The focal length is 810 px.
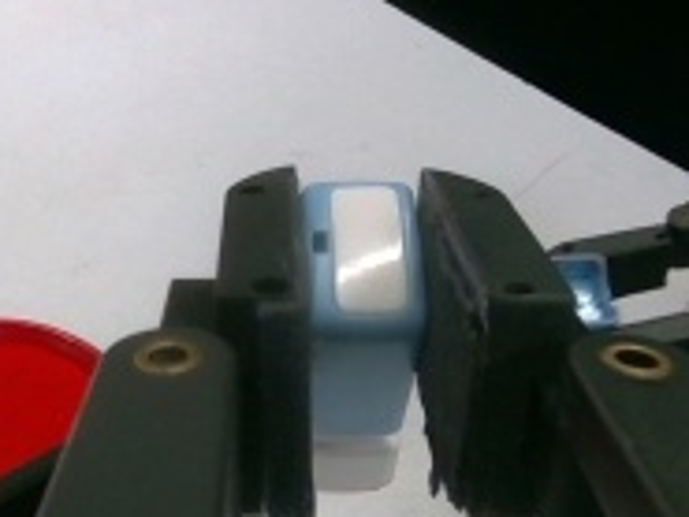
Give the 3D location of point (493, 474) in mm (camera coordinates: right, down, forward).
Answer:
(17, 24, 91)

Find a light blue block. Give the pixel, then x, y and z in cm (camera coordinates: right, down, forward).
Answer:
(359, 306), at (0.2, 0.6, 10.1)

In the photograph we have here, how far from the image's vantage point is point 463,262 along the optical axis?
0.303 ft

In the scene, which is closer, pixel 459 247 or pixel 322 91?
pixel 459 247

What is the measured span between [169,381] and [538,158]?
39.4cm

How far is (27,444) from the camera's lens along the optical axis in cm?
20.4

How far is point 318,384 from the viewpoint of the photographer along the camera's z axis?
10.8 centimetres

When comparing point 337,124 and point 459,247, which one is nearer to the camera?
point 459,247

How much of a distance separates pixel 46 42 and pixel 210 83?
77 mm

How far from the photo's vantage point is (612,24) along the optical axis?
32.31 inches

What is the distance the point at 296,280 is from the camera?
0.089 metres

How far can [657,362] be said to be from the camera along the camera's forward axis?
8.0 centimetres

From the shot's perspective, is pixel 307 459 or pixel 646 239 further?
pixel 646 239

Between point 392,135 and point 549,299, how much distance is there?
0.333m

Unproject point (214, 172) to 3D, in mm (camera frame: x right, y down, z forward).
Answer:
(-55, -35, 340)

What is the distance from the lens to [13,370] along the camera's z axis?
0.722ft

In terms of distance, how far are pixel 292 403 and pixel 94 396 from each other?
0.024m

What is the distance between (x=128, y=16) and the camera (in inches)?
16.39
